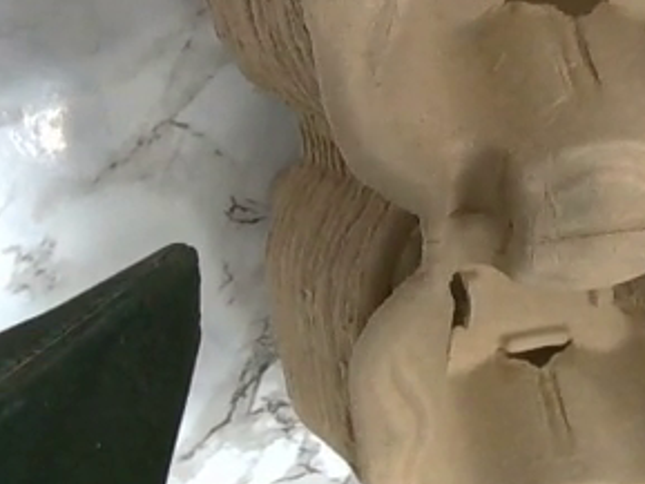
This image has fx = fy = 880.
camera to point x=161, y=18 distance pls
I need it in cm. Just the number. 24.4
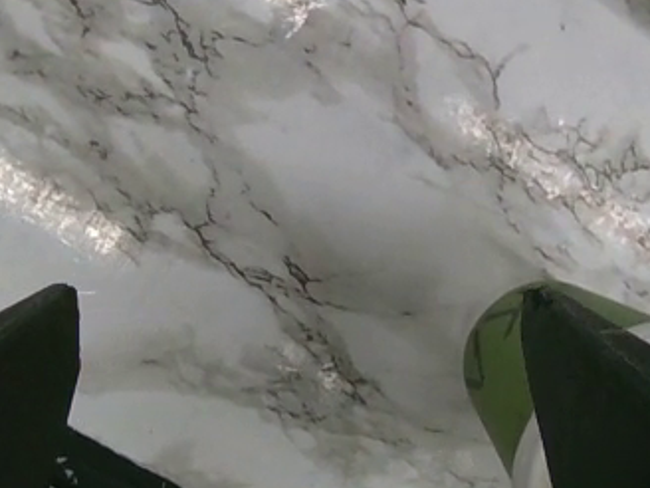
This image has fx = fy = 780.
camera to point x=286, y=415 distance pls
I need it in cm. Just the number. 32.4
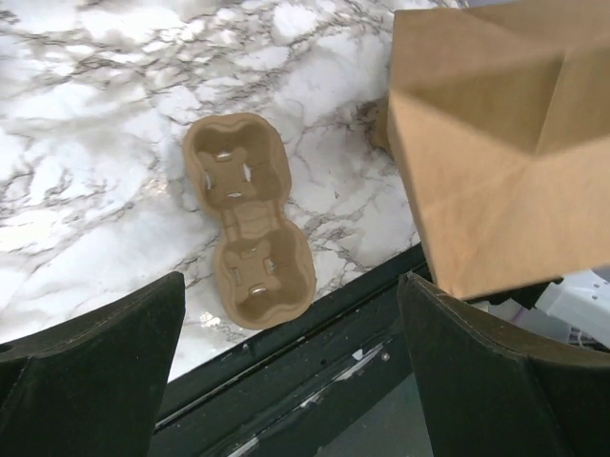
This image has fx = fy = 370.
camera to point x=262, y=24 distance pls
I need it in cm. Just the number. 44.2
